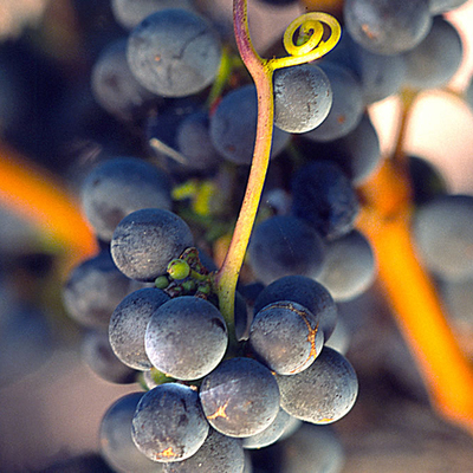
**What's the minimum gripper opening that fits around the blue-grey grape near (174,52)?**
0.6 inches.

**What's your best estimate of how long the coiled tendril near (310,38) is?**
0.4 inches.

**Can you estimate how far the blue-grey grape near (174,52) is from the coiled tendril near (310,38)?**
1.4 inches.

